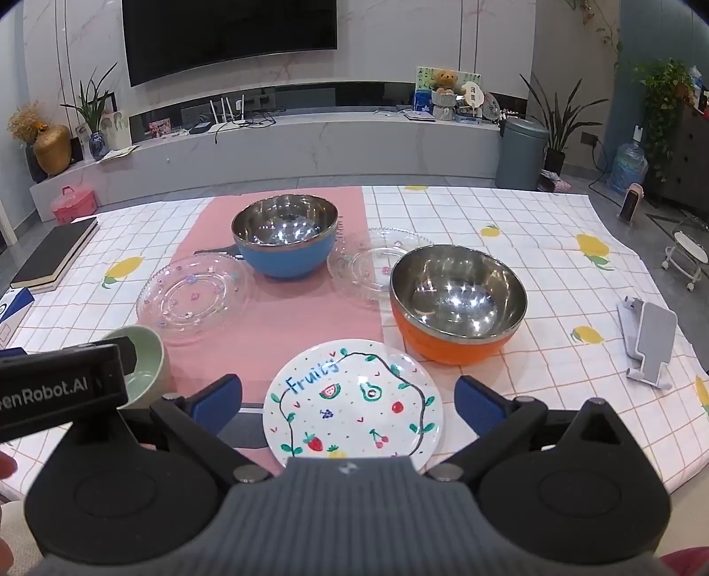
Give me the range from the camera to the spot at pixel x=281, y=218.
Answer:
About 1.3 ft.
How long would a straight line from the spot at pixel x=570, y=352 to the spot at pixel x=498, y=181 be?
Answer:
About 5.2 ft.
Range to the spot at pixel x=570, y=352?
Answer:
About 1.0 ft.
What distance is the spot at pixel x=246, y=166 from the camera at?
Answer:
About 5.1 ft.
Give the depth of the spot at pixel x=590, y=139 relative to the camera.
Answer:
About 5.5 ft.
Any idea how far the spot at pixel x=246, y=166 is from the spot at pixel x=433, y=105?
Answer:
About 3.5 ft.
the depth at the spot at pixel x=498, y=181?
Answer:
About 5.2 ft.
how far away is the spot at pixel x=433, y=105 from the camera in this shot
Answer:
About 5.1 ft.
